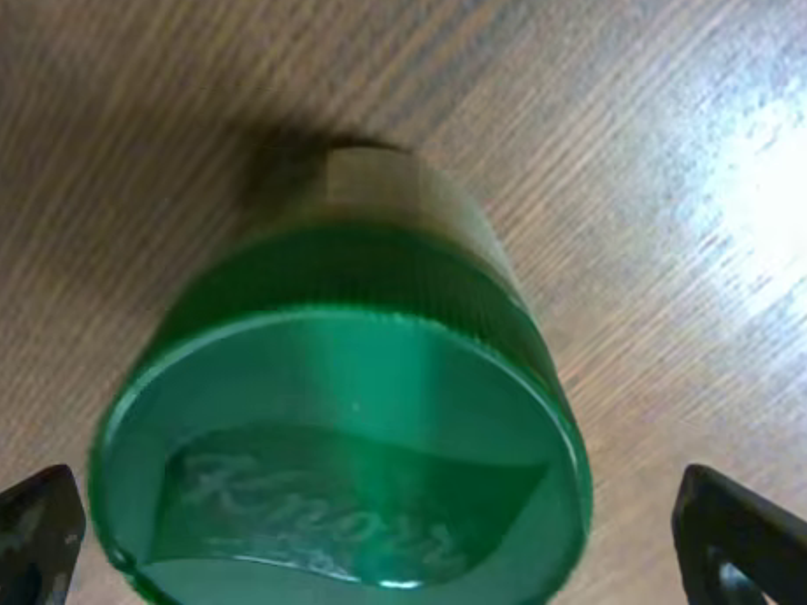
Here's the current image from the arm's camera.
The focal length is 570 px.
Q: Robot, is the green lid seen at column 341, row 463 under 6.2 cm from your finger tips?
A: yep
